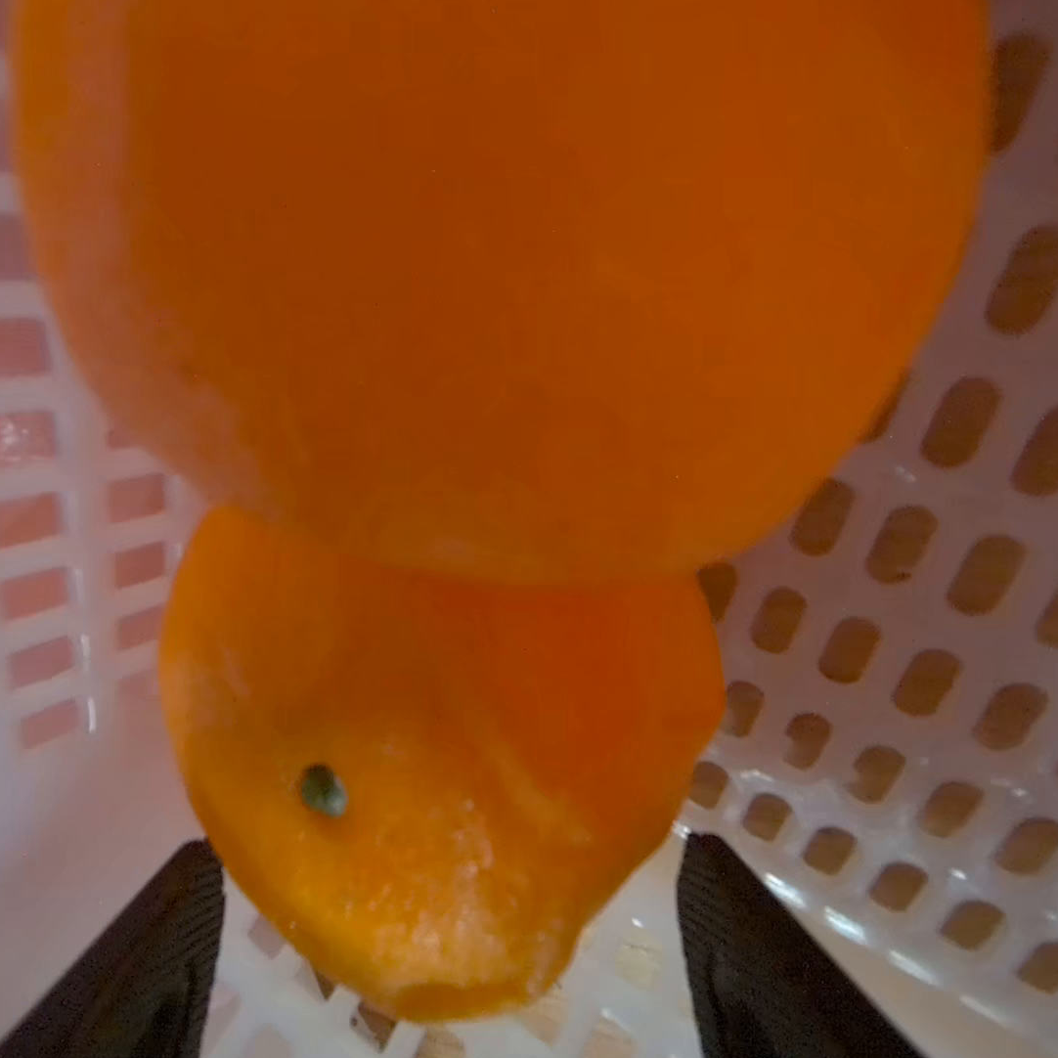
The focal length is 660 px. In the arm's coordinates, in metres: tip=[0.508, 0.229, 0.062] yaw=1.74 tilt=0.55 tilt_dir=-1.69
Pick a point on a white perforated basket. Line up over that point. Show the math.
White perforated basket: pixel (1057, 765)
Spot straight below the gripper: (459, 875)
Error right in the picture: about 0.069 m
Error up in the picture: about 0.022 m
Picture right, in the arm's axes = (cos(yaw), sin(yaw)) = (cos(1.74), sin(1.74)) = (-0.168, 0.986)
Picture up, in the arm's axes = (-sin(yaw), cos(yaw)) = (-0.986, -0.168)
Move = error right * picture right + error up * picture up = 0.069 * (-0.168, 0.986) + 0.022 * (-0.986, -0.168) = (-0.033, 0.064) m
Target = tip + move = (0.508, 0.229) + (-0.033, 0.064) = (0.475, 0.293) m
Length of the move = sqrt((-0.033)^2 + 0.064^2) = 0.072 m
Lined up before the move (within 0.02 m)? 0.072 >= 0.02, so no
